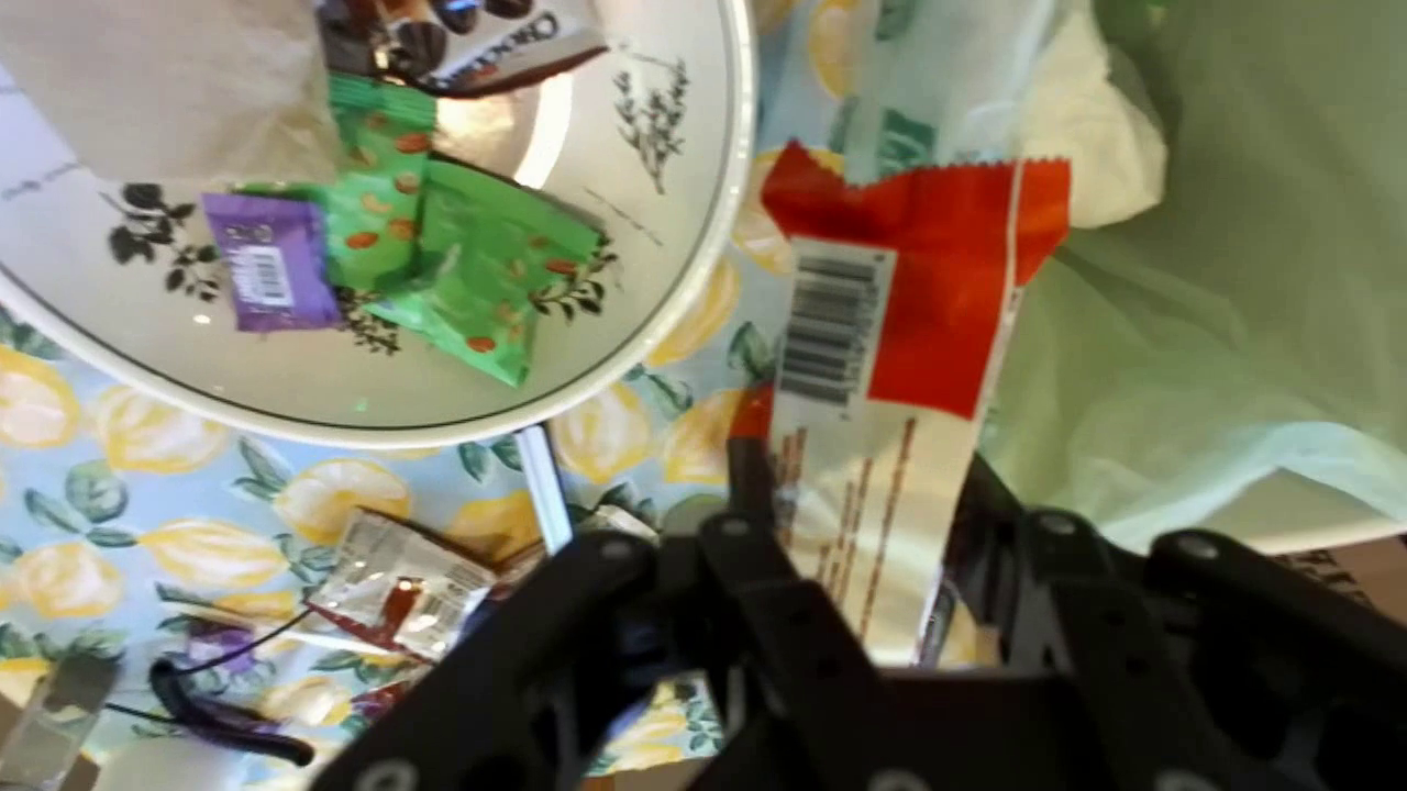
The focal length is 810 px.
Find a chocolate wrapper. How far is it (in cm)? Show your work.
Pixel: (528, 43)
Opposite edges: (325, 49), (608, 49)
Span in the image = 608 - 325 = 283 px
Actual span ≈ 11.3 cm
Depth = focal length × actual span / span in the image = 810 × 11.3 / 283 = 32.3 cm
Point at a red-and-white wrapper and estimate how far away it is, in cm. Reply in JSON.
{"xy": [945, 287], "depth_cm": 13.6}
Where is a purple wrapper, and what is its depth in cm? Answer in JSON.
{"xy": [263, 263], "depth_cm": 36.9}
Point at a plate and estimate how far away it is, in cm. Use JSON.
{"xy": [133, 341], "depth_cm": 36.8}
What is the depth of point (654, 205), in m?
0.369
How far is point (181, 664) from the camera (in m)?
0.609
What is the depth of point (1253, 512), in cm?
26.0
